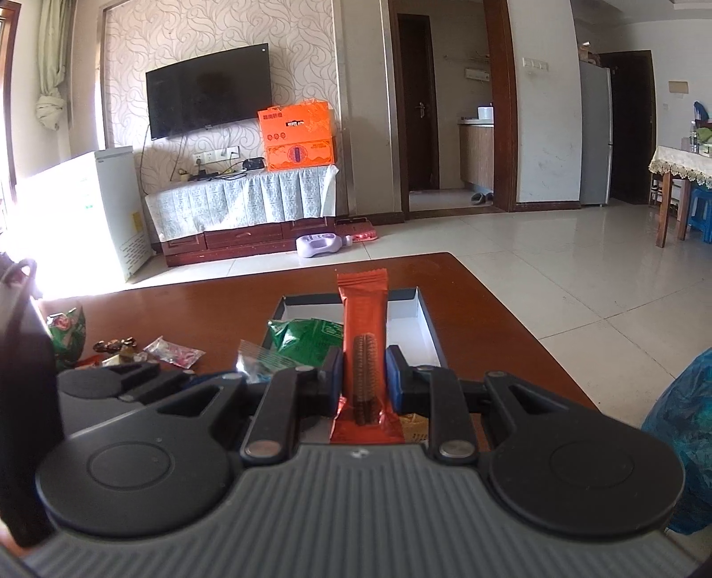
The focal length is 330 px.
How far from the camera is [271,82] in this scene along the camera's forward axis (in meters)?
1.990

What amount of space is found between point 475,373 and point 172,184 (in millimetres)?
2492

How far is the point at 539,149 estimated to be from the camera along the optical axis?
2.481 metres

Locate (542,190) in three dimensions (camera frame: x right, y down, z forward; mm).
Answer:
(1647, -770, 2645)

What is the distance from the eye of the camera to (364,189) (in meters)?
2.388

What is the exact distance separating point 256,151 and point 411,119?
204.3cm

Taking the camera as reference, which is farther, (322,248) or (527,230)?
(527,230)

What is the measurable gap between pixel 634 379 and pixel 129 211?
2.885 meters

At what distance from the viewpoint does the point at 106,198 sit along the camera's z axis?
155.5cm

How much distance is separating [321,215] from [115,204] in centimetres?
140.3

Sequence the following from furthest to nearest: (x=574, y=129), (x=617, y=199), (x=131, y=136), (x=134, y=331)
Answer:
1. (x=617, y=199)
2. (x=574, y=129)
3. (x=131, y=136)
4. (x=134, y=331)

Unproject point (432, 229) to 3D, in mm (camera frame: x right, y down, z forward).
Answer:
(495, -322, 2307)

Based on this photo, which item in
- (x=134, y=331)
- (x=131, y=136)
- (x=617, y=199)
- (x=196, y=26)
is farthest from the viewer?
(x=617, y=199)

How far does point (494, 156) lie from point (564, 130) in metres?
0.778

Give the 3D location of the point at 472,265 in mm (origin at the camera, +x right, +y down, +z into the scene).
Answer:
(587, -49, 1705)

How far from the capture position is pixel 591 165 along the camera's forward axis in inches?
103.84

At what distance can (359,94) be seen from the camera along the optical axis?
2.097 metres

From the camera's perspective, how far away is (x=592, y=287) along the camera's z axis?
136.5 centimetres

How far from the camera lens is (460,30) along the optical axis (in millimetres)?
3004

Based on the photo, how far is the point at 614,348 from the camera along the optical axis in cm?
94.4

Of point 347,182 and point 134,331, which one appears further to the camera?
point 347,182

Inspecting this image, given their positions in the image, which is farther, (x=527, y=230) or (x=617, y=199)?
(x=617, y=199)

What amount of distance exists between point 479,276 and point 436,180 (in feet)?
8.057
